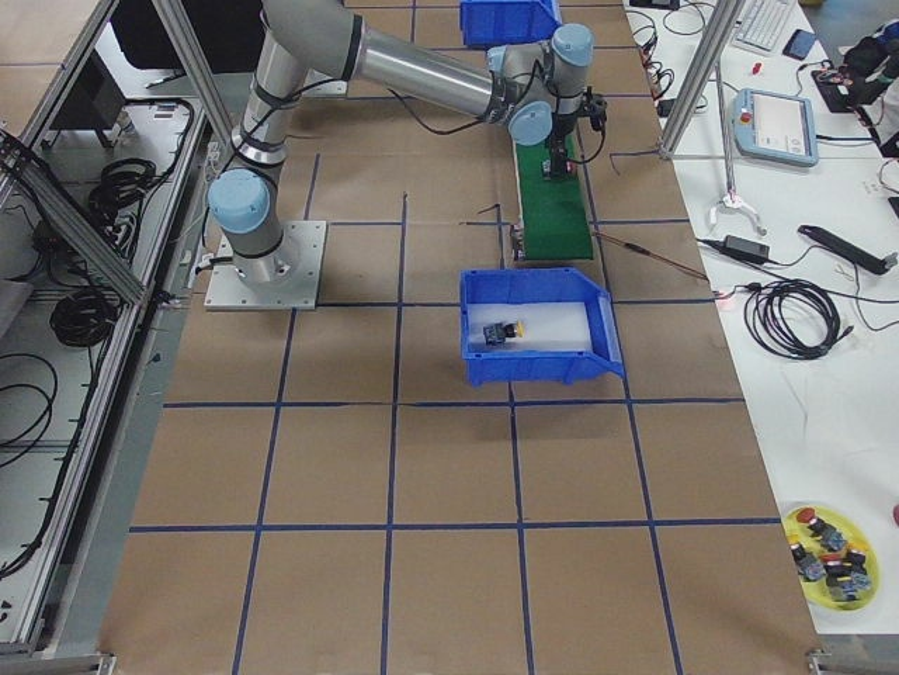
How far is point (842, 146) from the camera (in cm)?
152.4
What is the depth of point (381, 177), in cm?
137.6
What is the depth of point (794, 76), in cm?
169.2
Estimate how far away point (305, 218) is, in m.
1.299
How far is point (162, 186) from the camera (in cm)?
227.0
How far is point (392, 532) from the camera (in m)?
0.940
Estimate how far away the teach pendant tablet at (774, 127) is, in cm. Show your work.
Real span ≈ 24.1 cm
Opposite edges: (732, 121), (817, 133)
Apparent span = √((817 - 732)² + (133 - 121)²) = 86 px
Focal length ≈ 520 px
Depth = focal length × real span / apparent span = 520 × 24.1 / 86 = 145.7 cm
